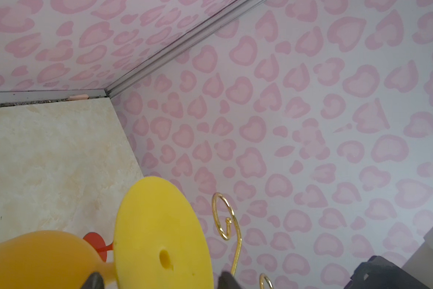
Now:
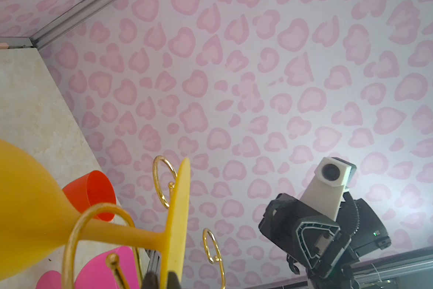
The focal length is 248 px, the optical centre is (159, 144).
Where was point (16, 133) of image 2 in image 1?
[89, 169]
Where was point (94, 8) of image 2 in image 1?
[160, 63]
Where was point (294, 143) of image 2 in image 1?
[369, 196]
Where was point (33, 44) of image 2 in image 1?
[107, 94]
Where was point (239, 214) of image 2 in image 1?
[304, 272]
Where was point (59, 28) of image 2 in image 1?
[129, 80]
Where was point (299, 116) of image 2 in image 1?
[374, 166]
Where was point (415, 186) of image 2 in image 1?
out of view
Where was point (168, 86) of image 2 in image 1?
[225, 131]
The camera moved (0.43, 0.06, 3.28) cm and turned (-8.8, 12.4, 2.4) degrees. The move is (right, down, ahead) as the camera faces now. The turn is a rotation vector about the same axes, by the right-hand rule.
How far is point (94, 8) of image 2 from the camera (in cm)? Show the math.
Same point in image 1: (160, 63)
Lens distortion: small, but non-square pixels can throw off triangulation
Estimated depth ≈ 64.3 cm
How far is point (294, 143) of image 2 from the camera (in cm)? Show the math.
Same point in image 1: (369, 196)
Lens distortion: small
With the camera's turn undone = (369, 196) rotated by (8.8, -12.4, -2.4) degrees = (289, 146)
Shift in x = 289 - 294 = -5 px, too small to triangulate
Estimated depth ≈ 71.6 cm
